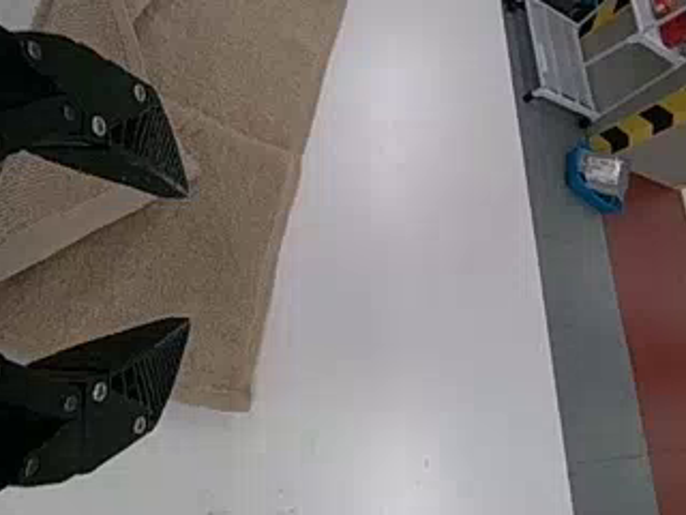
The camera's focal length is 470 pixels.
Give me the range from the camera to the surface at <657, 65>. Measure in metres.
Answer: I'd say 1.917 metres.
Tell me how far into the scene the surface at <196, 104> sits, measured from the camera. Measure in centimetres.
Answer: I'd say 33.0 centimetres.
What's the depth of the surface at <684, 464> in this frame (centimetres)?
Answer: 187.3 centimetres or so.
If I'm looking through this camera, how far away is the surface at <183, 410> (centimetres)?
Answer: Its depth is about 27.9 centimetres.
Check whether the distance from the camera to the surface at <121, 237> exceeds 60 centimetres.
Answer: No
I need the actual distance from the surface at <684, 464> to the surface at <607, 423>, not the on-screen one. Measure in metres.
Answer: roughly 0.516 metres
